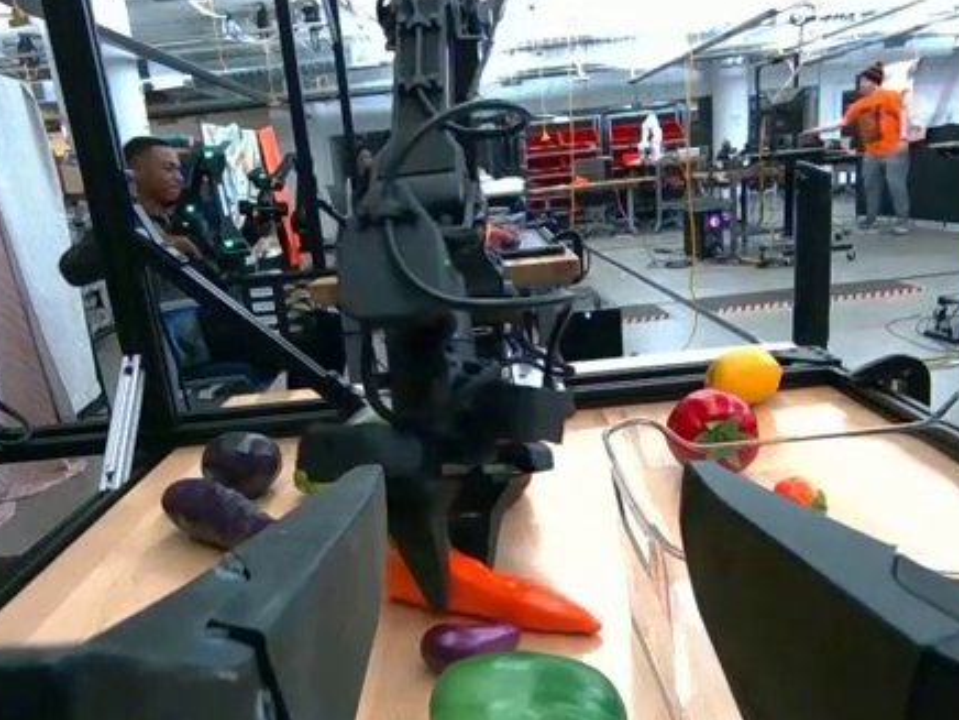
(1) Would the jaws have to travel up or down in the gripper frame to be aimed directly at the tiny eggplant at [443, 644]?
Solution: down
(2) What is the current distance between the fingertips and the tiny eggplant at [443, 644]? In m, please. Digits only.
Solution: 0.293
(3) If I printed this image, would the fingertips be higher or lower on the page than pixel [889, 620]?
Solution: higher
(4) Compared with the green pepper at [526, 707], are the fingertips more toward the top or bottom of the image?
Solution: top
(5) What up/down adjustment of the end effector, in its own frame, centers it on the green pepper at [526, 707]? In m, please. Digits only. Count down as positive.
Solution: +0.137
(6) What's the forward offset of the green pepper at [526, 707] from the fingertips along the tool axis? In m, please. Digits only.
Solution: 0.096
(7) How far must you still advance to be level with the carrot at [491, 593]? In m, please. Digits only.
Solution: 0.245
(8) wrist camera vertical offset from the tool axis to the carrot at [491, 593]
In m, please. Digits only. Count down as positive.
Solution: +0.203
